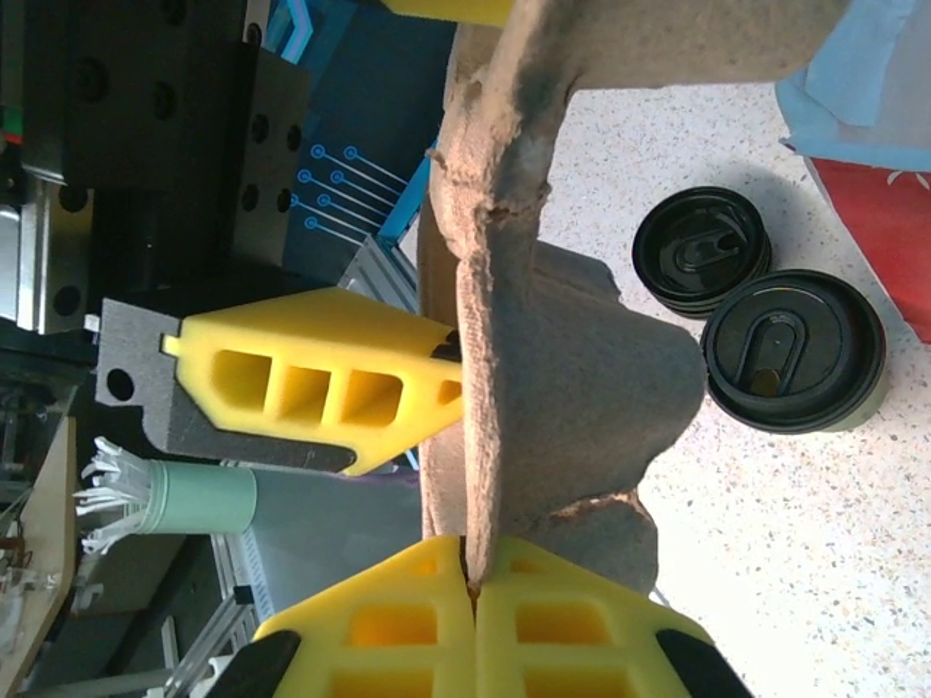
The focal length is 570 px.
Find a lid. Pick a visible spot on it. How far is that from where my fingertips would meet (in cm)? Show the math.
Where the fingertips would meet: at (476, 566), depth ~ 9.3 cm
Lid: at (793, 348), depth ~ 28.9 cm
Forward = object depth - fingertip depth = 28.9 - 9.3 = 19.6 cm
Right of the fingertips ~ 16.5 cm
Down from the fingertips ~ -3.8 cm
Total distance = sqrt(forward**2 + right**2 + down**2) = sqrt(19.6**2 + 16.5**2 + (-3.8)**2) = 25.9 cm
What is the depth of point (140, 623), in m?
3.226
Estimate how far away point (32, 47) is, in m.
0.086
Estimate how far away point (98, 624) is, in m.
3.099
